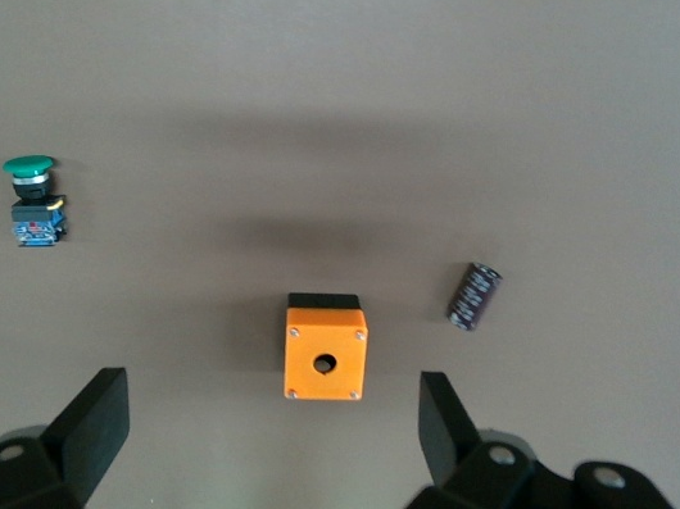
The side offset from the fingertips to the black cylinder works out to 171 mm to the right.
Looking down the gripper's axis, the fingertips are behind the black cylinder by 308 mm.
